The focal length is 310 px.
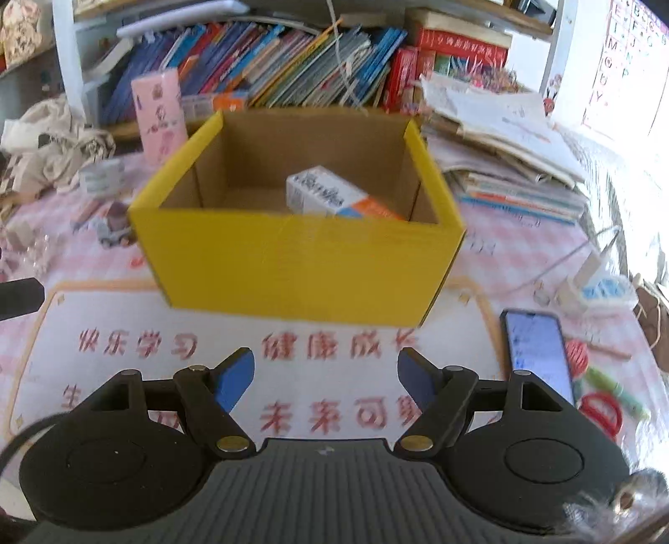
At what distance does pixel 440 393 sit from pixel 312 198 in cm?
29.5

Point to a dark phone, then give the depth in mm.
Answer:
(539, 355), 249 mm

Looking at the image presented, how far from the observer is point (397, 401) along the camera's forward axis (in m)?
0.236

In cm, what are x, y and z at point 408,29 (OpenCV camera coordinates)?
(17.9, -52.8, 48.5)

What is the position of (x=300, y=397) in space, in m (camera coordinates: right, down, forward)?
(-0.019, 0.093, 0.235)

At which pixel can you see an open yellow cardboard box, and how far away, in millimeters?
(302,268), 228 millimeters

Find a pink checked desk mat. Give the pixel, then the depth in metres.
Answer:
(522, 251), 0.372 metres

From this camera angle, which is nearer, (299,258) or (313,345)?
(299,258)

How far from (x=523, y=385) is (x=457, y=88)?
59.6cm

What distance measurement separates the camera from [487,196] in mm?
420

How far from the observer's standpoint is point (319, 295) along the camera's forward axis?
0.823ft

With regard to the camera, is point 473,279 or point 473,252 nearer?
point 473,279

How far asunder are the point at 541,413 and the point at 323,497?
0.186ft

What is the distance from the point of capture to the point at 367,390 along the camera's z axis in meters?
0.242

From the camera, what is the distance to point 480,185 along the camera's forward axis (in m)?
0.407

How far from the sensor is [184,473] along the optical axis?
46 millimetres

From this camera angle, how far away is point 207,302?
10.61 inches

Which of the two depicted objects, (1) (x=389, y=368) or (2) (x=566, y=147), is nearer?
(1) (x=389, y=368)

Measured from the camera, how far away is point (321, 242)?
20.8 cm

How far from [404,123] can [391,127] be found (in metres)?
0.017
